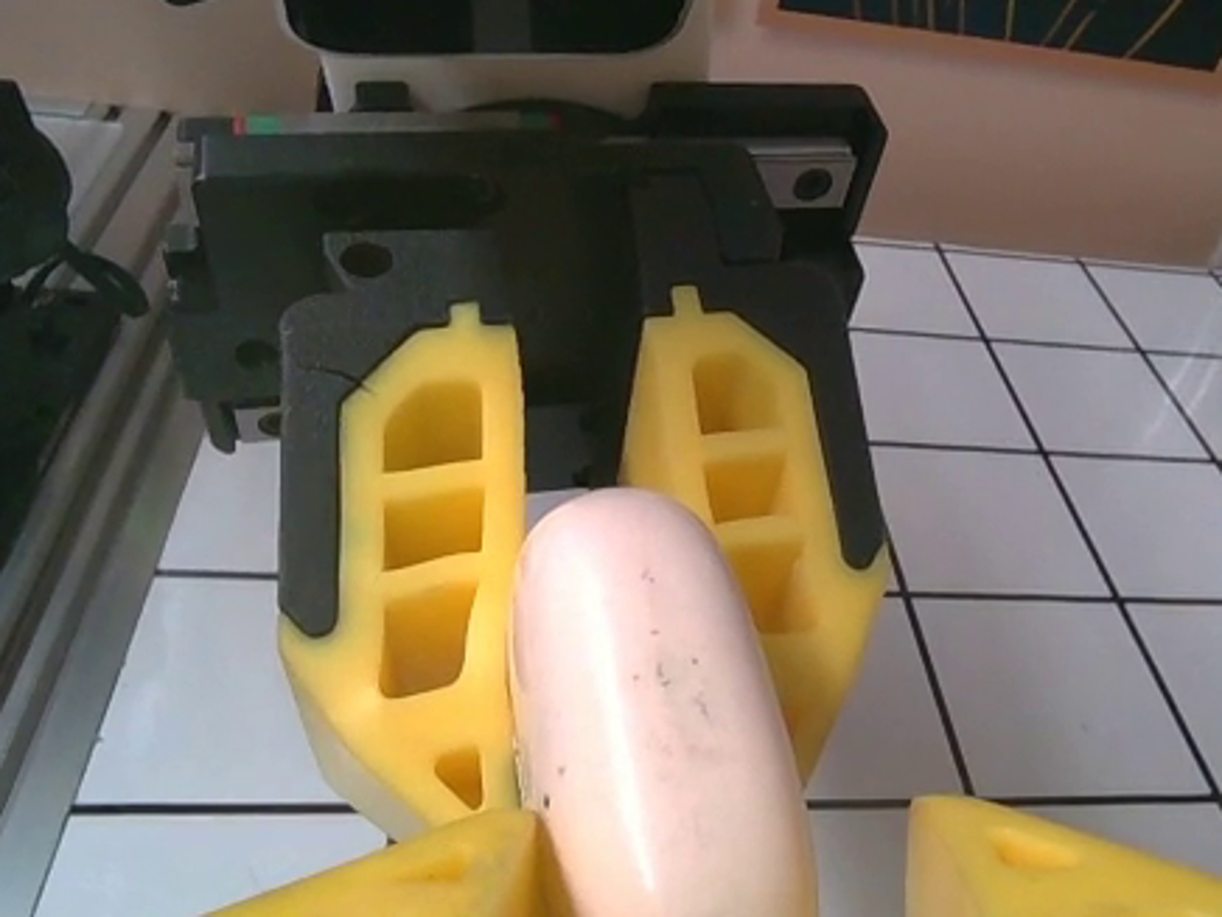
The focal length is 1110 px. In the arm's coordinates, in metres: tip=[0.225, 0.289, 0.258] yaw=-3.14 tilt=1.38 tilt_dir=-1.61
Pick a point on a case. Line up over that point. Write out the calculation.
Case: at (651, 724)
Going straight down, the gripper lands at: (730, 860)
Error right in the picture ~ -0.009 m
Error up in the picture ~ 0.003 m
Picture right, in the arm's axes = (cos(yaw), sin(yaw)) = (cos(-3.14), sin(-3.14)) = (-1.000, -0.002)
Picture up, in the arm's axes = (-sin(yaw), cos(yaw)) = (0.002, -1.000)
Move = error right * picture right + error up * picture up = -0.009 * (-1.000, -0.002) + 0.003 * (0.002, -1.000) = (0.009, -0.003) m
New position = tip + move = (0.225, 0.289) + (0.009, -0.003) = (0.234, 0.286) m
Distance to move = sqrt(0.009**2 + (-0.003)**2) = 0.009 m
Lined up to begin with (within 0.02 m)? 0.009 < 0.02, so yes
